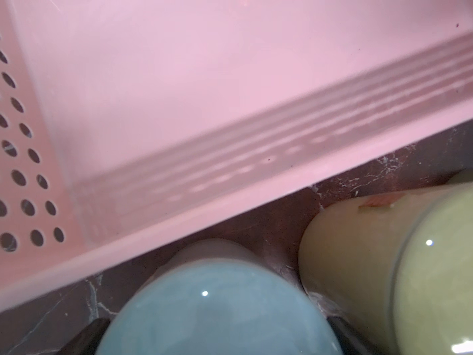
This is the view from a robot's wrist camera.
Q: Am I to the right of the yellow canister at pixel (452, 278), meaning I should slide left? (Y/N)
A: N
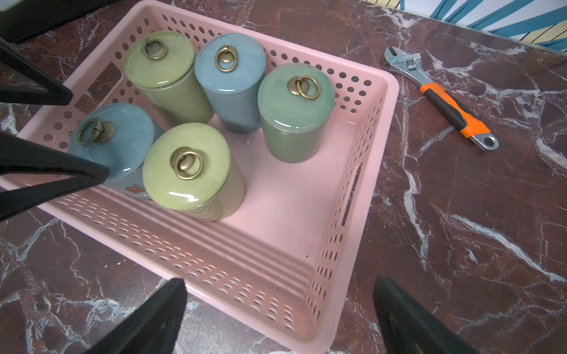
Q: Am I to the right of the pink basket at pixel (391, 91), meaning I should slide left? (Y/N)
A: N
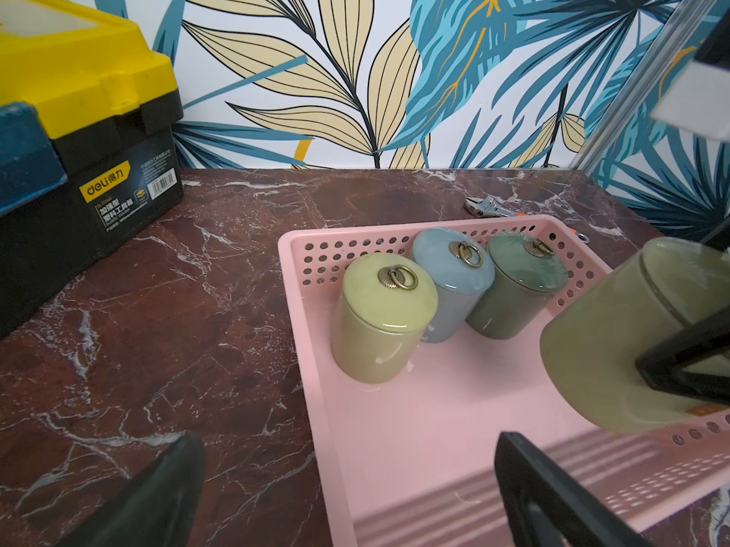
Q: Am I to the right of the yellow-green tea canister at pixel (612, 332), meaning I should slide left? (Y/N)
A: N
